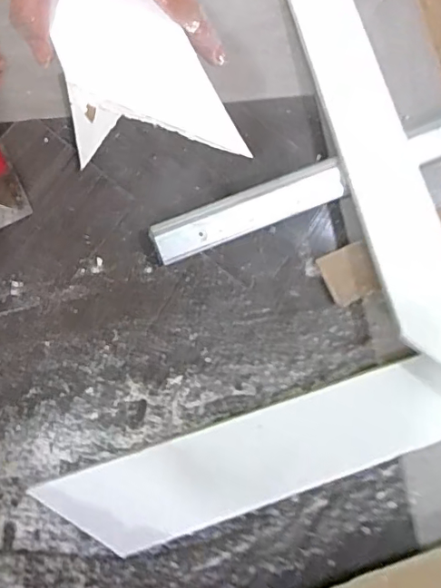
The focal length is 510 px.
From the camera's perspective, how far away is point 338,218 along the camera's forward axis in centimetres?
57.0

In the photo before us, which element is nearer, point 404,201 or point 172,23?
point 172,23

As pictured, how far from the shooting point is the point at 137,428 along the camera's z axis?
0.532 meters

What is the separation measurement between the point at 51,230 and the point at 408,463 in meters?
0.397

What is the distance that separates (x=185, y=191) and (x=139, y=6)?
0.927ft

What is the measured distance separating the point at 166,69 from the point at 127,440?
37.2 cm

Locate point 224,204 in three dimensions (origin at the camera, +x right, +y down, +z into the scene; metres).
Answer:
(0.003, -0.094, 0.527)

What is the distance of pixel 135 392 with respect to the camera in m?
0.531

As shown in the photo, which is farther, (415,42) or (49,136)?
(415,42)

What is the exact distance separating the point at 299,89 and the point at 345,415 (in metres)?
0.327

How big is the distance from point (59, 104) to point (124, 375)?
0.282m

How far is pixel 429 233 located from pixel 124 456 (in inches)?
14.07

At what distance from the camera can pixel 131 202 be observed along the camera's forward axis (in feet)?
1.730

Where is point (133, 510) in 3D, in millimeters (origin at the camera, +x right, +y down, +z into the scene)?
(-83, 172, 521)

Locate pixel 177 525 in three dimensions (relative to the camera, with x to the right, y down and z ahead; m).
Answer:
(-0.046, 0.182, 0.528)

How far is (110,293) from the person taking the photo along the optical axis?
52.5 centimetres

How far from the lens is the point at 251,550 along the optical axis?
0.557m

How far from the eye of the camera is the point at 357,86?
0.558m

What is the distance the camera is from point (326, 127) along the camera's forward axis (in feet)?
1.830

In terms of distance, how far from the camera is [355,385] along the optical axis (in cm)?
57.6

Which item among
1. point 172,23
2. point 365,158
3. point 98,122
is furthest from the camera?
point 365,158

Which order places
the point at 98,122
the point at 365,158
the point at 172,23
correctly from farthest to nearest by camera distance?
the point at 365,158 → the point at 98,122 → the point at 172,23

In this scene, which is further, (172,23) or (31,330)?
(31,330)
